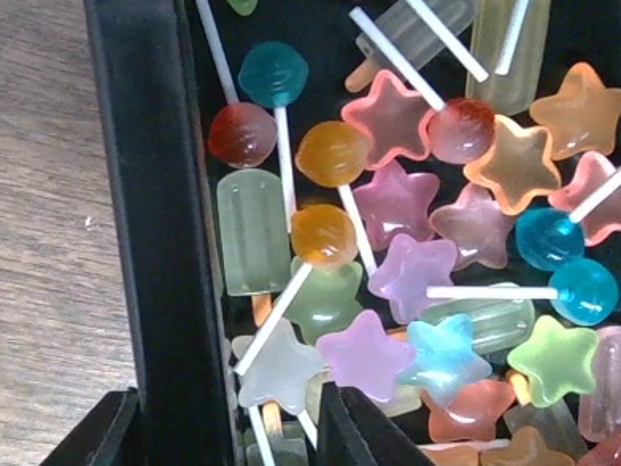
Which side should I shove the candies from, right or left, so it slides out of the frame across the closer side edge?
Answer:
left
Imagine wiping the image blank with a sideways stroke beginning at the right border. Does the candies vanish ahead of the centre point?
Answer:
yes
